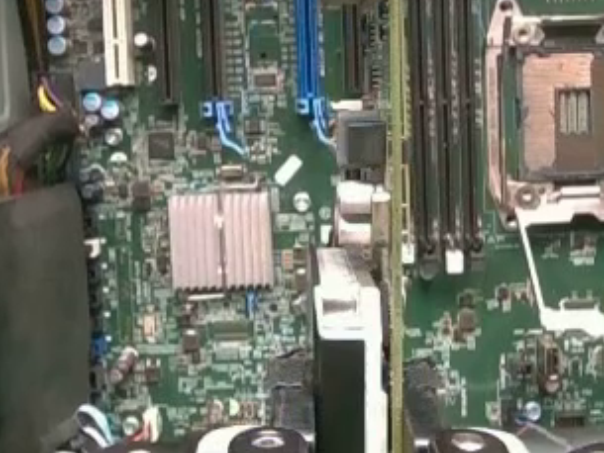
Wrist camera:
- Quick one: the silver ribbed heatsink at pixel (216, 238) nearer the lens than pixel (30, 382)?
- nope
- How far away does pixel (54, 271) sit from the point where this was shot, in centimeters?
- 29.2 centimeters
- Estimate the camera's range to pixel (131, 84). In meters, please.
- 0.333 meters
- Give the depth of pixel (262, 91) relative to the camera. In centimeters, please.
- 34.1 centimeters
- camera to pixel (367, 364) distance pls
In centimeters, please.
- 12.7 centimeters
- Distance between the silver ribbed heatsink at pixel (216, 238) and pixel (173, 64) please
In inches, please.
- 3.1 inches
